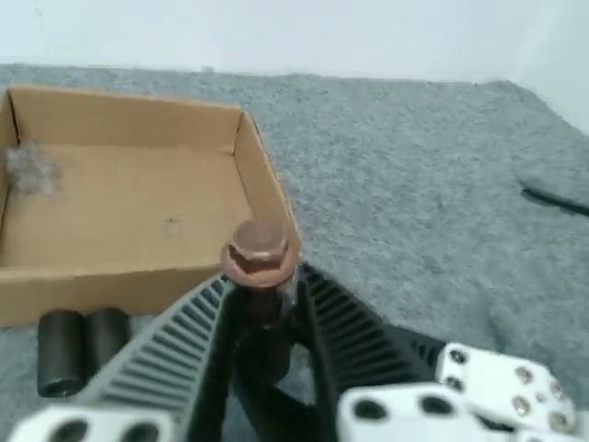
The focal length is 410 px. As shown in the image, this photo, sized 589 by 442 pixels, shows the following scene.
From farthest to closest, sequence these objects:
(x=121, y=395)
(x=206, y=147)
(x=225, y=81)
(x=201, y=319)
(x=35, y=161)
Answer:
(x=225, y=81), (x=206, y=147), (x=35, y=161), (x=201, y=319), (x=121, y=395)

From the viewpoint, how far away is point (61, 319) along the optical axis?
185 millimetres

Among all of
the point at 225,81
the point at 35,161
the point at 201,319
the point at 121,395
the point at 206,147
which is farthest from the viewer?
the point at 225,81

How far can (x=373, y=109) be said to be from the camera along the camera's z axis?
41.9cm

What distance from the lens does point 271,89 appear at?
1.312 feet

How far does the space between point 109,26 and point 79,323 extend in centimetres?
27.6

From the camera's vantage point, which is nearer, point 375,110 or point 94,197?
point 94,197

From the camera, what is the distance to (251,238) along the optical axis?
0.107 m

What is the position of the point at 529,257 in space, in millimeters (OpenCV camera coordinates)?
(173, 24, 305)

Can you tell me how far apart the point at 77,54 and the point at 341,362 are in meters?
0.382

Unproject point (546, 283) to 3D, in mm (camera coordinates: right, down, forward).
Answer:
(175, 41, 288)

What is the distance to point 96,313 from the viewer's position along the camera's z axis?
193 mm

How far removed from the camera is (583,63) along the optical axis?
1.767 ft

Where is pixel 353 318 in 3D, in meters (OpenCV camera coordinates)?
(0.015, 0.023, 0.101)

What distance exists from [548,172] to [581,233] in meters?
0.087

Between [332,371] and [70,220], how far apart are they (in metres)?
0.208

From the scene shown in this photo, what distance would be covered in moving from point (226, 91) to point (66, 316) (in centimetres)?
25.7

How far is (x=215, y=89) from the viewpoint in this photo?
37.9 centimetres

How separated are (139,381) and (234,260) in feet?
0.122

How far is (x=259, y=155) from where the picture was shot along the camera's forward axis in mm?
287

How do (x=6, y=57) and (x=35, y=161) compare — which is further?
(x=6, y=57)

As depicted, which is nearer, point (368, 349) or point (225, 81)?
point (368, 349)

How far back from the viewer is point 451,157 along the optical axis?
38.6 centimetres
